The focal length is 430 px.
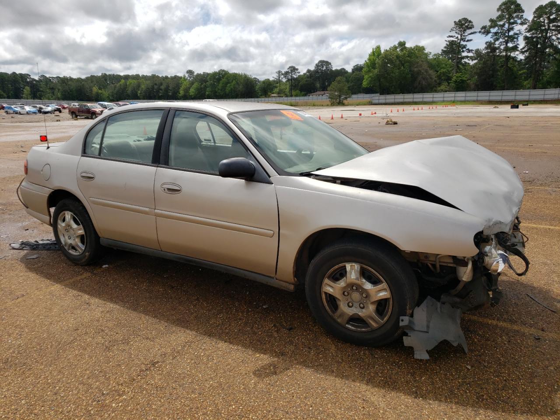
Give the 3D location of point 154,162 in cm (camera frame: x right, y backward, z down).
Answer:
(-110, -373, -41)

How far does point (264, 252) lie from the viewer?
3.17 metres

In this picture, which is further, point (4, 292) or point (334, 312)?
point (4, 292)

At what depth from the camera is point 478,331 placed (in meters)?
3.09

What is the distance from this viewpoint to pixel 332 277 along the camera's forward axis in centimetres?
292

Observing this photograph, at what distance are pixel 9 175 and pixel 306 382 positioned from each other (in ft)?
32.9

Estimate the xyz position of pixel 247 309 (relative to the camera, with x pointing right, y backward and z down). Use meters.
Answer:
(-0.27, -3.55, 0.82)

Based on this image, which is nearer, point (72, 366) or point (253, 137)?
point (72, 366)

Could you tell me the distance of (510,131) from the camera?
18.0 meters

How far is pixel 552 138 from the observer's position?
1498cm

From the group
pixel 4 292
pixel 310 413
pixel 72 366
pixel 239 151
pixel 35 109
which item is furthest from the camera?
pixel 35 109

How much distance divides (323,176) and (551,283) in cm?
240

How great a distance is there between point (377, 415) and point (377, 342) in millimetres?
610

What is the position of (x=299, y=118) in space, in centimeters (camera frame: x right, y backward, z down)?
(19, -408, -88)

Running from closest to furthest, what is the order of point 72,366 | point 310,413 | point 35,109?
point 310,413 → point 72,366 → point 35,109

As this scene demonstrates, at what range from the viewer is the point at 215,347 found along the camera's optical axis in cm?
298

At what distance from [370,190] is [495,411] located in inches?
56.6

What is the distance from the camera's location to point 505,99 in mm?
63719

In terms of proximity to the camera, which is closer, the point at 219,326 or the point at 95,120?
the point at 219,326

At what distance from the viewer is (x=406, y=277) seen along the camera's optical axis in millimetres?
2668

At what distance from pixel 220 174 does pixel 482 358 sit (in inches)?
85.2

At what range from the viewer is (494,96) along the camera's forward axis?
214 ft

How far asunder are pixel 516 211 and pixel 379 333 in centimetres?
130
